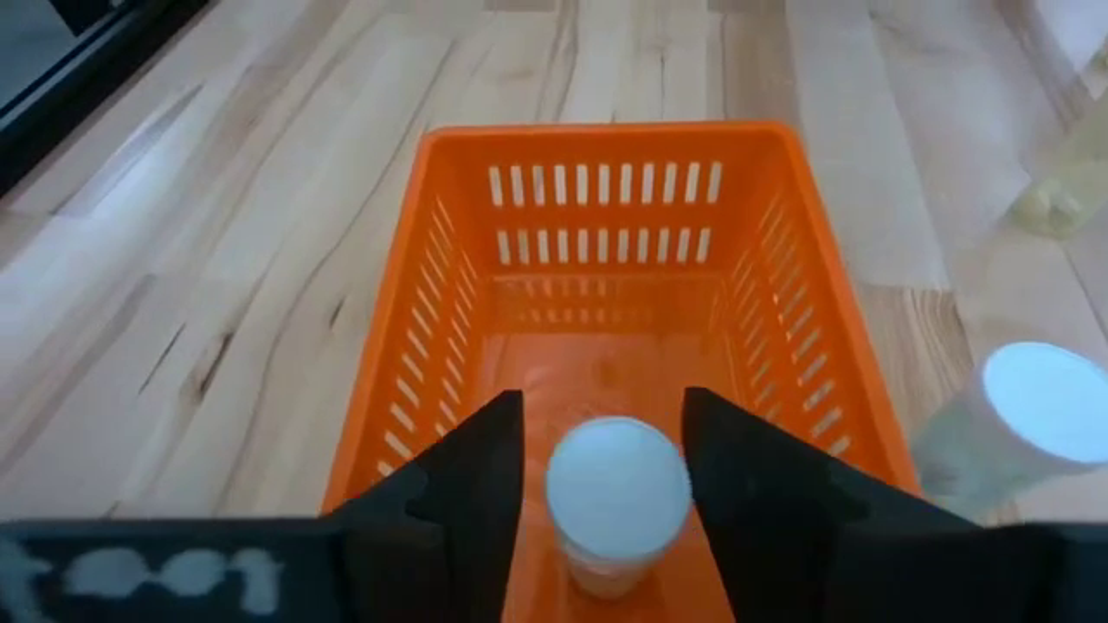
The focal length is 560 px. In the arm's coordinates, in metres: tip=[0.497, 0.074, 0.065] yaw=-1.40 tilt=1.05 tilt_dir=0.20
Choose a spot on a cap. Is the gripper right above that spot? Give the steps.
Cap: at (572, 476)
Spot straight below the gripper: (607, 523)
Error right in the image ≈ -0.008 m
Error up in the image ≈ -0.020 m (measured parallel to the ground, though from here the point appears above the landing spot)
Image right, in the arm's axes = (cos(yaw), sin(yaw)) = (cos(-1.40), sin(-1.40)) = (0.170, -0.985)
Image up, in the arm's axes = (-sin(yaw), cos(yaw)) = (0.985, 0.170)
Move = error right · image right + error up · image up = -0.008 · (0.170, -0.985) + (-0.020) · (0.985, 0.170) = (-0.021, 0.004) m
Target = tip + move = (0.497, 0.074) + (-0.021, 0.004) = (0.476, 0.078) m
Distance to move = √((-0.021)² + 0.004²) = 0.021 m
Lined up (within 0.02 m)? 0.021 ≥ 0.02, so no
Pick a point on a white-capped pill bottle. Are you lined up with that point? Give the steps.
White-capped pill bottle: at (610, 494)
Spot straight below the gripper: (607, 523)
Error right in the image ≈ -0.002 m
Error up in the image ≈ -0.023 m (measured parallel to the ground, though from here the point appears above the landing spot)
Image right, in the arm's axes = (cos(yaw), sin(yaw)) = (cos(-1.40), sin(-1.40)) = (0.170, -0.985)
Image up, in the arm's axes = (-sin(yaw), cos(yaw)) = (0.985, 0.170)
Move = error right · image right + error up · image up = -0.002 · (0.170, -0.985) + (-0.023) · (0.985, 0.170) = (-0.023, -0.002) m
Target = tip + move = (0.497, 0.074) + (-0.023, -0.002) = (0.474, 0.072) m
Distance to move = √((-0.023)² + (-0.002)²) = 0.023 m
Lined up (within 0.02 m)? 0.023 ≥ 0.02, so no
